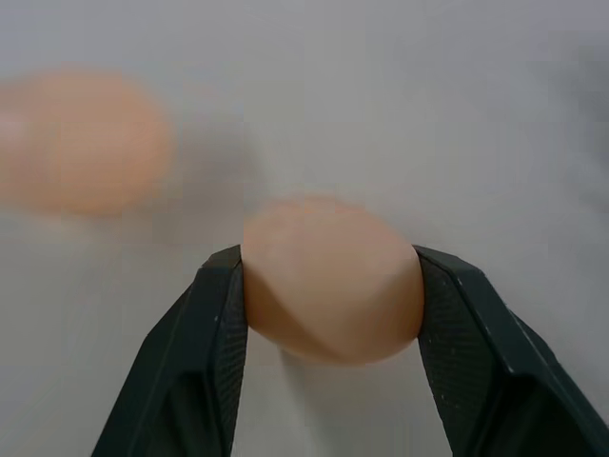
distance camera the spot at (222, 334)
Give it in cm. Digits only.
6.5

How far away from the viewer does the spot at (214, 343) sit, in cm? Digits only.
6.2

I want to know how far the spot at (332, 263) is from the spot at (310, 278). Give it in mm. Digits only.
6

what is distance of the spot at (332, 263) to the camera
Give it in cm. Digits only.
8.1

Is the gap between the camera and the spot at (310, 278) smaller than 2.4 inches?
no

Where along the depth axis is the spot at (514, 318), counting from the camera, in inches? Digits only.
2.6

